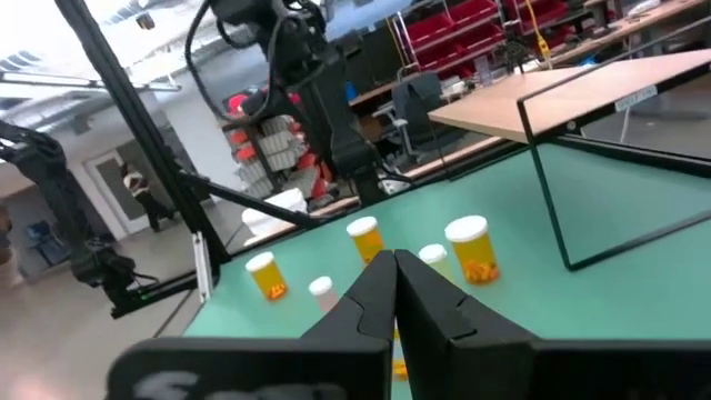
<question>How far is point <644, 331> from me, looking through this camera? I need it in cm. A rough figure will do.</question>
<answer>~26 cm</answer>
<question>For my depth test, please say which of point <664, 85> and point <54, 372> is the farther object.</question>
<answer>point <54, 372></answer>
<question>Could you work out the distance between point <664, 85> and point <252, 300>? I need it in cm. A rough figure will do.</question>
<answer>~58 cm</answer>
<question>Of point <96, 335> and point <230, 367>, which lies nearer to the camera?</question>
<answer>point <230, 367></answer>
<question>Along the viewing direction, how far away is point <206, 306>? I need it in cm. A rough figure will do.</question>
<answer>~64 cm</answer>
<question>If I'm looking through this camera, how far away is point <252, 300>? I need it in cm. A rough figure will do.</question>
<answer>~59 cm</answer>
